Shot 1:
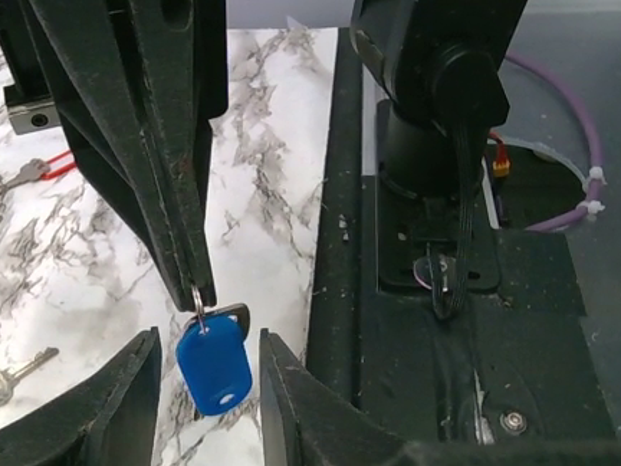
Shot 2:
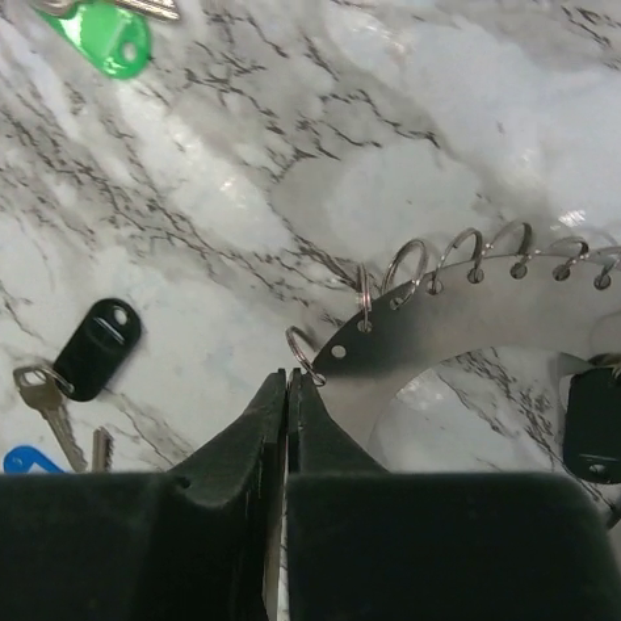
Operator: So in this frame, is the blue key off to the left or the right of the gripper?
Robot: left
